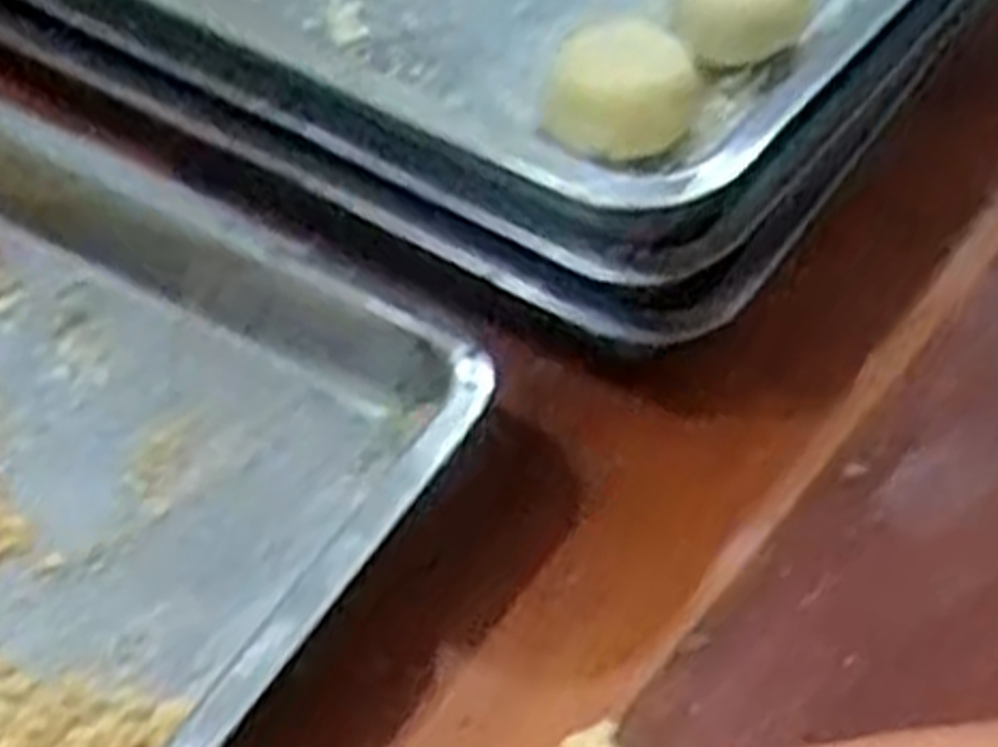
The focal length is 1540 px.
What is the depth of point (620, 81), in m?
0.523
